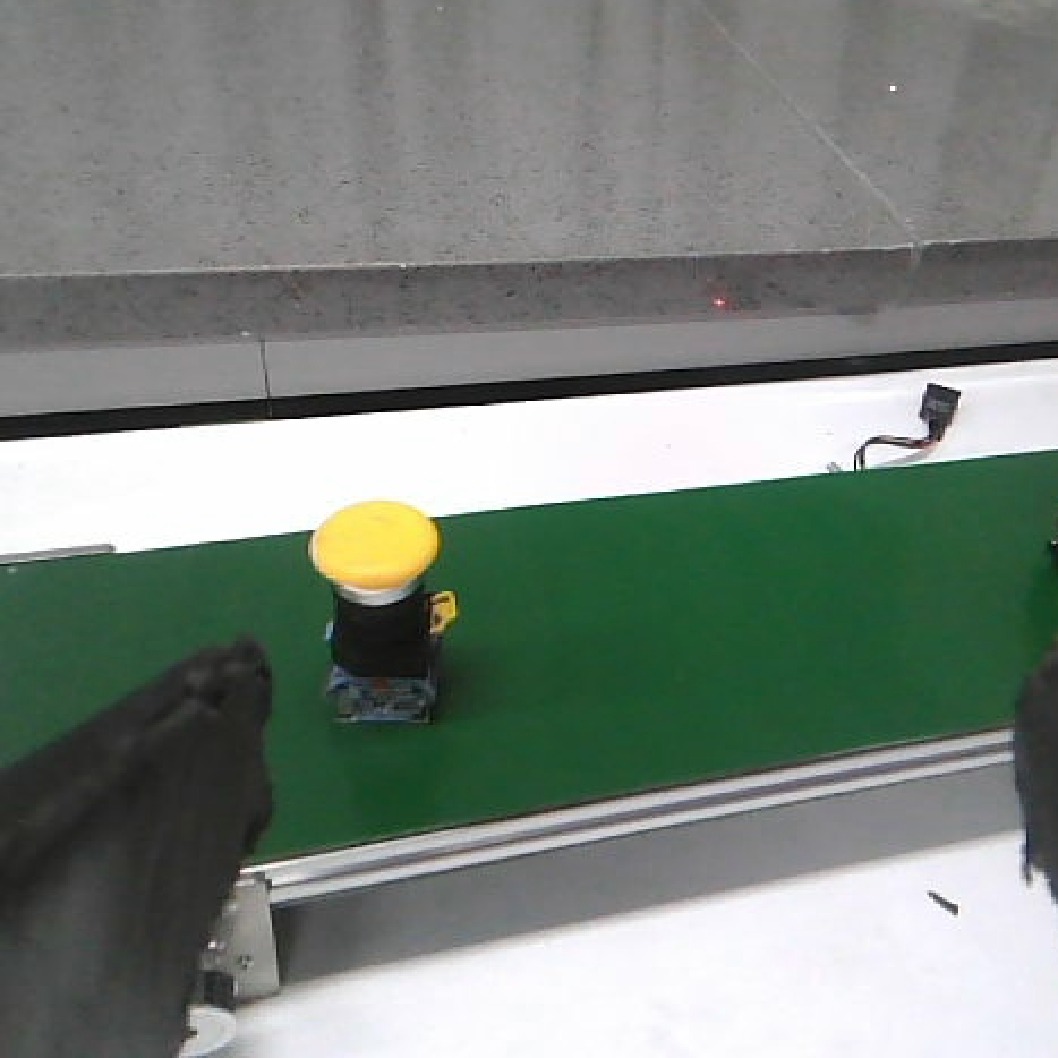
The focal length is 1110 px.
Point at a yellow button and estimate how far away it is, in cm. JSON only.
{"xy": [372, 547], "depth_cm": 35.0}
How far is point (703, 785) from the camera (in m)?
0.381
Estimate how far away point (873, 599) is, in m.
0.457
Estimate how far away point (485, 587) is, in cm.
44.0
